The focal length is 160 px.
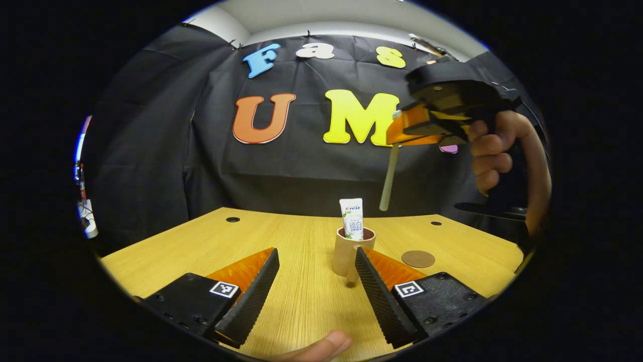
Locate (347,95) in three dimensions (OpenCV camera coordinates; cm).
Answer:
(12.7, -45.1, 60.9)

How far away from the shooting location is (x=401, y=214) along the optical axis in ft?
2.11

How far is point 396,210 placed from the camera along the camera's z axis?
641mm

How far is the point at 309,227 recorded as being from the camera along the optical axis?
0.51m

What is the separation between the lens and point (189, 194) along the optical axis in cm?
57.5

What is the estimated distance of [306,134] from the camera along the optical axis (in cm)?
62.0

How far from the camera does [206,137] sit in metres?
0.57

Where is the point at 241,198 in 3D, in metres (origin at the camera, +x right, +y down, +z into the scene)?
(-0.330, 0.066, 0.630)

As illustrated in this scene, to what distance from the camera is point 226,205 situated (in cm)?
64.3

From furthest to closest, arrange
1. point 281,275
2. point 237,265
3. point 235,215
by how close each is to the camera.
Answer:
point 235,215 > point 281,275 > point 237,265

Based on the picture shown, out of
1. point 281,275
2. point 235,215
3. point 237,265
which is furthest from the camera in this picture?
point 235,215

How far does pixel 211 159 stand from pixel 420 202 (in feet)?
3.21

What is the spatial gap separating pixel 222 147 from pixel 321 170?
457 mm

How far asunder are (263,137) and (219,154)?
0.727 feet

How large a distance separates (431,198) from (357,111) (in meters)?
0.57

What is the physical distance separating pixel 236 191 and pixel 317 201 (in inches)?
13.85

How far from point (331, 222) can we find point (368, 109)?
55.3 cm

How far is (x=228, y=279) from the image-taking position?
0.08 metres

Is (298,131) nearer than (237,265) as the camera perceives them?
No

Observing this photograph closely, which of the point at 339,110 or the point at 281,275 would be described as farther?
the point at 339,110

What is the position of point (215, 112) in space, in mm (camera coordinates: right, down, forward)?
(-492, -390, 572)

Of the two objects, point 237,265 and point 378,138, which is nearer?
point 237,265

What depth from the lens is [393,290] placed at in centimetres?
6.6
